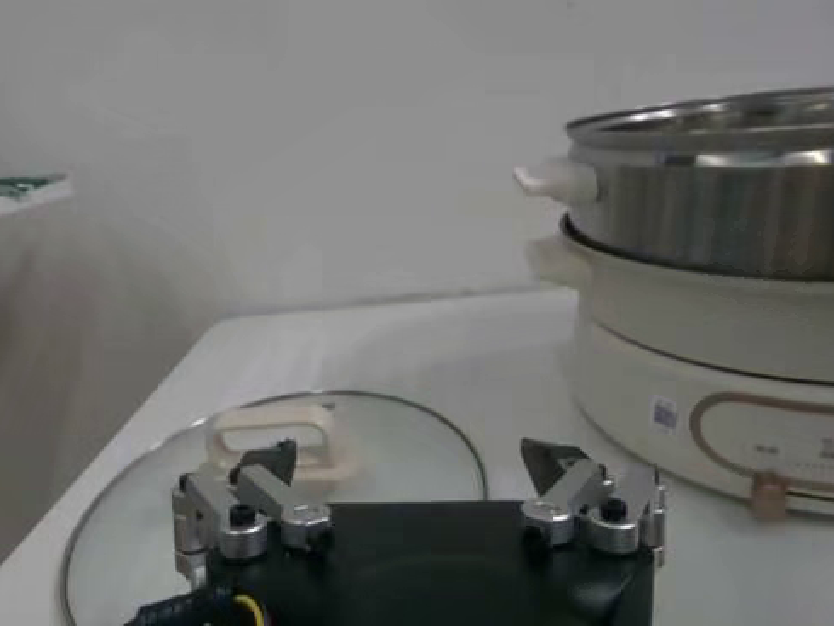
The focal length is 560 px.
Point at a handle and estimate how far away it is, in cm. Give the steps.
Location: (559, 179)
Edge pixels: (516, 181), (598, 181)
Size in the image = 598 − 516 = 82 px
Real size ≈ 5.2 cm
Distance = focal length × real size / size in the image = 560 × 5.2 / 82 = 35.5 cm
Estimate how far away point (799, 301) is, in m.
0.272
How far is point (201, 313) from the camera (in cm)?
77.1
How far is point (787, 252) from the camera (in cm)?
26.7
